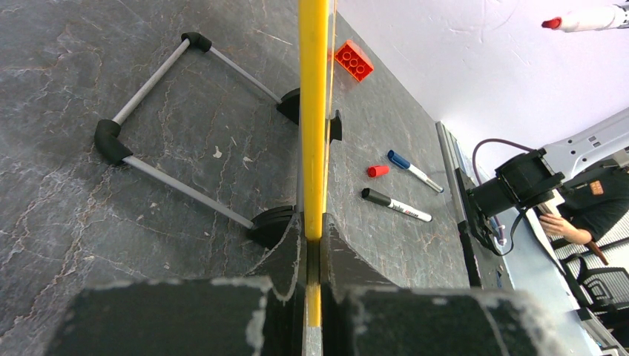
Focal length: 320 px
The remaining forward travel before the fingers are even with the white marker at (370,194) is 12.3 centimetres.
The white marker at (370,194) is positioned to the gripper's right.
